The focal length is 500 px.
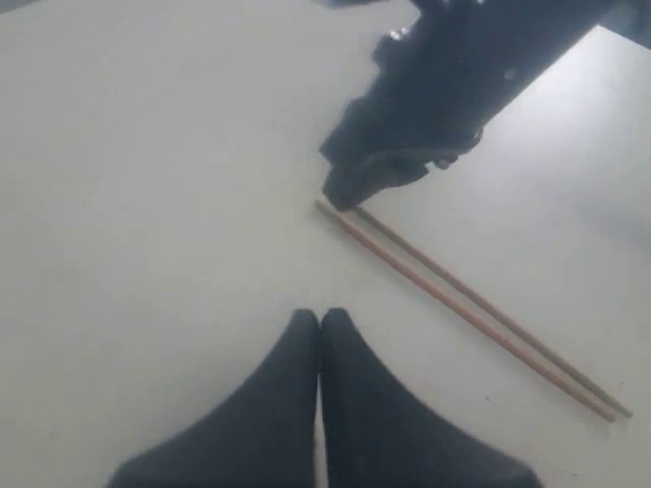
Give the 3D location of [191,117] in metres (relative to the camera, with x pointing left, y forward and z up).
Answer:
(0.111, 0.423, 0.088)

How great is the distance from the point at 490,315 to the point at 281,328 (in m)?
0.141

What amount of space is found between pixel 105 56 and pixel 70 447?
1.109 feet

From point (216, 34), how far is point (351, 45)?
0.136 metres

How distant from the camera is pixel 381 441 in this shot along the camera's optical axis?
0.063m

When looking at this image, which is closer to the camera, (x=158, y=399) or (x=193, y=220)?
(x=158, y=399)

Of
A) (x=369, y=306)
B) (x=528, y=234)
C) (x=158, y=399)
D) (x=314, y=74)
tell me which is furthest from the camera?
(x=314, y=74)

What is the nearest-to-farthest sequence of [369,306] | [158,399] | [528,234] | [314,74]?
[158,399] < [369,306] < [528,234] < [314,74]

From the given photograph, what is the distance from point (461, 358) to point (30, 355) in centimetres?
25.5

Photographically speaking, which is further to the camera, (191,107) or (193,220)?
(191,107)

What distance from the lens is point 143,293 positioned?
319 mm

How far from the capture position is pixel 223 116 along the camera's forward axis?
428mm

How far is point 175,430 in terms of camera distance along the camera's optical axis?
0.892 ft

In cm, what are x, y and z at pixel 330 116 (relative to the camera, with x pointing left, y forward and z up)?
(-0.5, 44.3, 9.3)

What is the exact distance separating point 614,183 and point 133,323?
1.355 feet

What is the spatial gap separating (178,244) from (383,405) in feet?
0.954

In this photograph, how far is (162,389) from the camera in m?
0.284

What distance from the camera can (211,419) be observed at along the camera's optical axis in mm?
68

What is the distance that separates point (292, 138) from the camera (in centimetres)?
41.9

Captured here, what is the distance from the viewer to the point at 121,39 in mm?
477

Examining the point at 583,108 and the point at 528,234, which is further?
the point at 583,108

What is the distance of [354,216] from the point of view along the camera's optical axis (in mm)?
373

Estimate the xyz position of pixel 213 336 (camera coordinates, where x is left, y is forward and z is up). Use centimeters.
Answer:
(6.8, 30.6, -7.0)
